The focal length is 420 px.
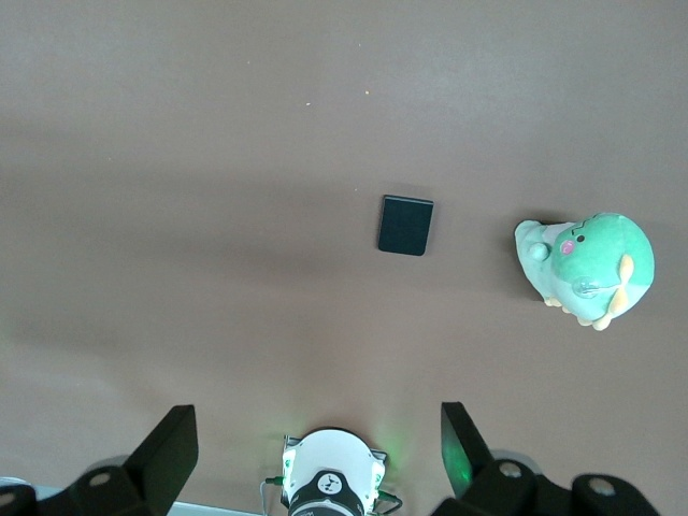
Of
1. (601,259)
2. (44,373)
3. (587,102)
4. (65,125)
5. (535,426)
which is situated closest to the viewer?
(601,259)

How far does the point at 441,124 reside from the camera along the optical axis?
22.83 inches

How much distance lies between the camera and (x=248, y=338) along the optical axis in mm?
710

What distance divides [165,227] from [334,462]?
0.474m

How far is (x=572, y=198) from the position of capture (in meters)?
0.595

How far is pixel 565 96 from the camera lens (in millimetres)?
555

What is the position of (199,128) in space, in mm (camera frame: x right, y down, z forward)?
(-216, -193, 608)

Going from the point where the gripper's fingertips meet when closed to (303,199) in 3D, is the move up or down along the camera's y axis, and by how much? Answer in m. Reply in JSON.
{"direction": "up", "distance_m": 0.151}

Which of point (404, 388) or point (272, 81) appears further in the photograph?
point (404, 388)

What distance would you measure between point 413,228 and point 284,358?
31.5cm

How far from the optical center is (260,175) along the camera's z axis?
622 mm

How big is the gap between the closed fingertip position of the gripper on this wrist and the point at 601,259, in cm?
40.9

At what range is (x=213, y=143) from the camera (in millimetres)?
613

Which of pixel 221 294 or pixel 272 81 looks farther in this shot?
pixel 221 294

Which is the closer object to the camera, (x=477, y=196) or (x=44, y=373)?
(x=477, y=196)

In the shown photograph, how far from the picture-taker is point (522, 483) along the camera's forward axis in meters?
0.099

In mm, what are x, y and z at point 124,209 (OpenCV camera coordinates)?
(-352, -80, 655)

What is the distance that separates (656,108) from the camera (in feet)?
1.805

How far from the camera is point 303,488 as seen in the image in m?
0.657

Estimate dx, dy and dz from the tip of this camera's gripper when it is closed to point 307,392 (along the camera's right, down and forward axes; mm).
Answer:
(-57, 176, 571)

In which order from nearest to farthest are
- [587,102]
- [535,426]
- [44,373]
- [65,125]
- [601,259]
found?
[601,259]
[587,102]
[65,125]
[535,426]
[44,373]

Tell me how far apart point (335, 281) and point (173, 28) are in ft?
1.404

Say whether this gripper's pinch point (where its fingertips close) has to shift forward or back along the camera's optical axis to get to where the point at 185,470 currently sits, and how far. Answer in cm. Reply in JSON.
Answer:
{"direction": "back", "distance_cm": 2.7}

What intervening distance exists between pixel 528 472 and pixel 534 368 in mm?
652

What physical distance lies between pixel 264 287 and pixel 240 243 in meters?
0.082

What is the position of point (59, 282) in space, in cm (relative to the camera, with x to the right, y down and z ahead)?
(-49.2, 3.9, 70.7)

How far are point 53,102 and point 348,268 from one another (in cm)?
50.6
